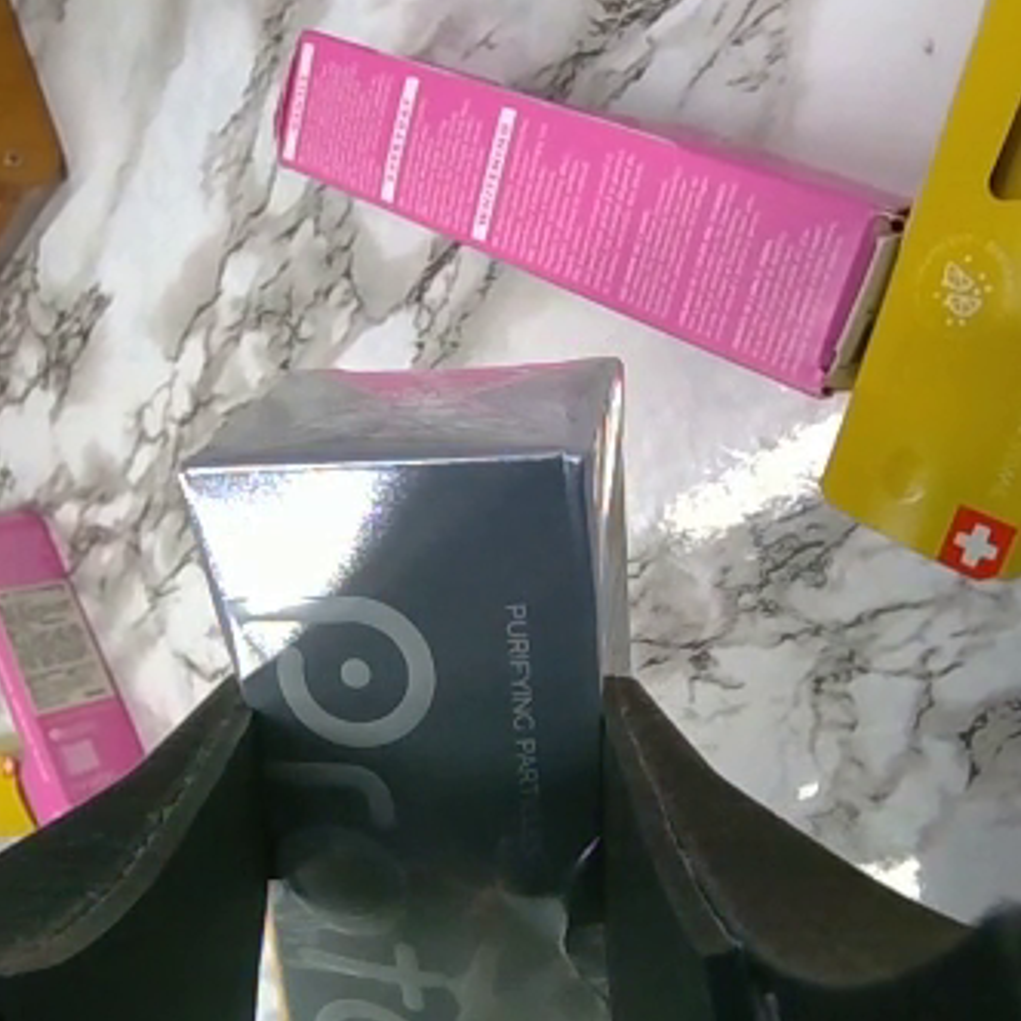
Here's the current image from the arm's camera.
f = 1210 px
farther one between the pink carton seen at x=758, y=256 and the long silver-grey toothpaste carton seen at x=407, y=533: the pink carton
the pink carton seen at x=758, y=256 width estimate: 3 cm
